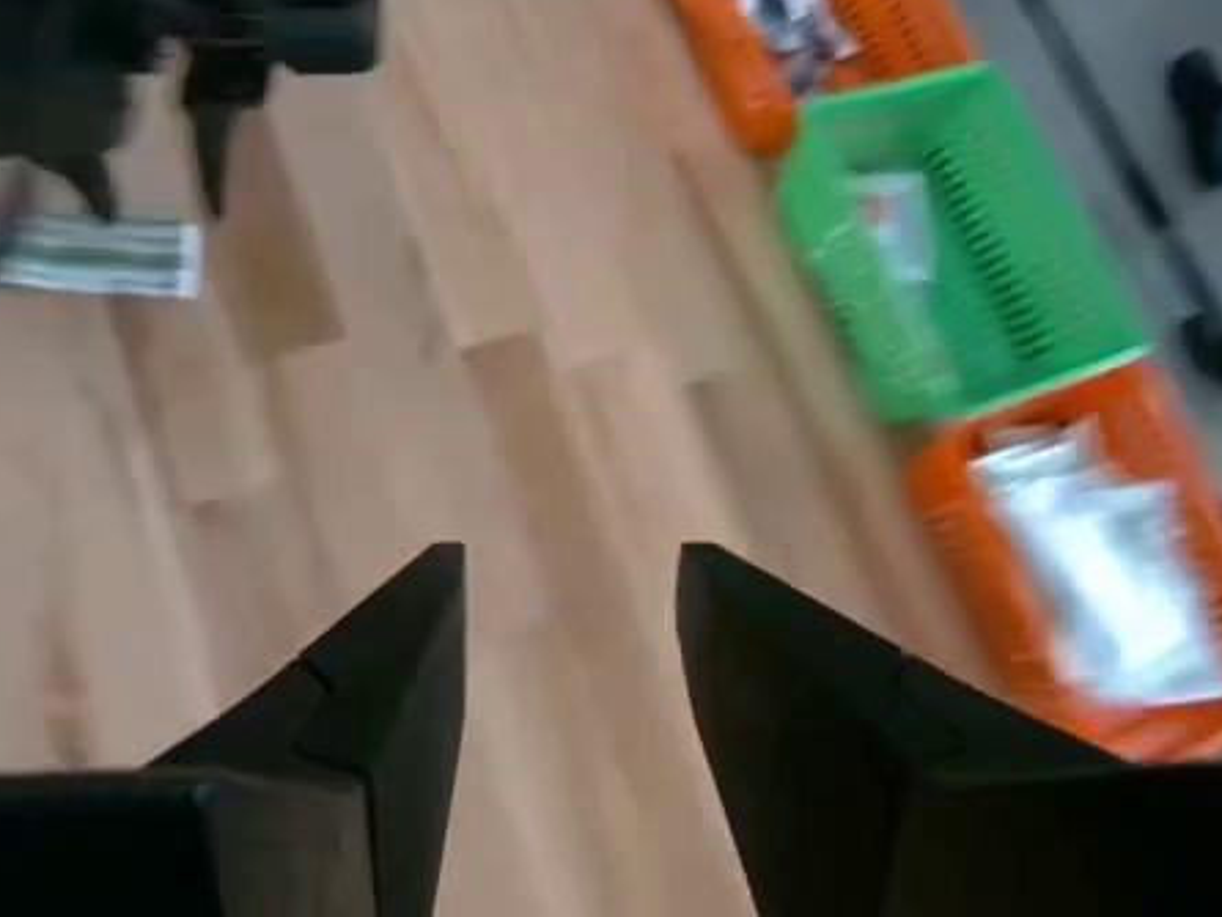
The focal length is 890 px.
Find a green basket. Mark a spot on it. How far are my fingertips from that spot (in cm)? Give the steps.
Where the fingertips would meet: at (586, 574), depth ≈ 10.9 cm
Green basket: at (1017, 325), depth ≈ 42.9 cm
Forward = object depth − fingertip depth = 42.9 − 10.9 = 32.0 cm
Right of the fingertips ≈ 24.0 cm
Down from the fingertips ≈ -6.6 cm
Distance = √(forward² + right² + down²) = √(32.0² + 24.0² + (-6.6)²) = 40.5 cm
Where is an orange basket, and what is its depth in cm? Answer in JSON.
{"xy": [1121, 396], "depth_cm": 38.9}
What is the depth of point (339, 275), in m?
0.381
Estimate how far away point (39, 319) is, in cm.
34.9
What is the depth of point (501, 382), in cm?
38.1
